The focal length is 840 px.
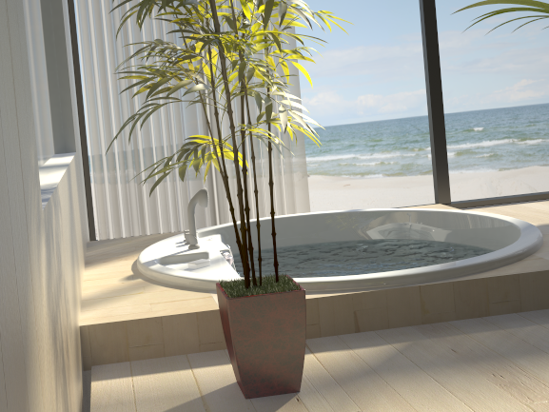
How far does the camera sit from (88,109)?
4487mm

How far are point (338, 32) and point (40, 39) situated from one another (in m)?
13.0

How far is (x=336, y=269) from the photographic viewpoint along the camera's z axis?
355cm

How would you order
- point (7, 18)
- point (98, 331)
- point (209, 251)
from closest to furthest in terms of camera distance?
point (7, 18), point (98, 331), point (209, 251)

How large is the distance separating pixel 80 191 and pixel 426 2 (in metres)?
2.39

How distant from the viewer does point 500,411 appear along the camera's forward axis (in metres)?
2.00

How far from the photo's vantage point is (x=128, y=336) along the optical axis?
2552 mm

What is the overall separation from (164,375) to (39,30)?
1127mm

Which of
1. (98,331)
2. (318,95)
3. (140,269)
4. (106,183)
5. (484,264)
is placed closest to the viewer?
(98,331)

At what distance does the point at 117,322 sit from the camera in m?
2.54

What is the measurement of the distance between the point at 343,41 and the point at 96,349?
1321 cm

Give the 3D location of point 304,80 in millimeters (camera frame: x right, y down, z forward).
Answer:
(552, -2275, 15212)

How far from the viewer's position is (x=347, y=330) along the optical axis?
2691mm

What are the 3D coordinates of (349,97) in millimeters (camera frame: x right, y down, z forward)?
(1359, -1970, 15314)

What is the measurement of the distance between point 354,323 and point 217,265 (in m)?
0.75

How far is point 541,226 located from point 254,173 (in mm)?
2532

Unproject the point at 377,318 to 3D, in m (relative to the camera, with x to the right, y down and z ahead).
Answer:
(0.32, 0.35, 2.71)

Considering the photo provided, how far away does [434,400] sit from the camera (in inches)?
82.7

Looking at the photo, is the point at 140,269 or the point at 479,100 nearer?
the point at 140,269

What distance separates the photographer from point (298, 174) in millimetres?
4765

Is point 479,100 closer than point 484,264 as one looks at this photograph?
No

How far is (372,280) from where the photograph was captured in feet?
8.93

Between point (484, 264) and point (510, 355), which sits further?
point (484, 264)
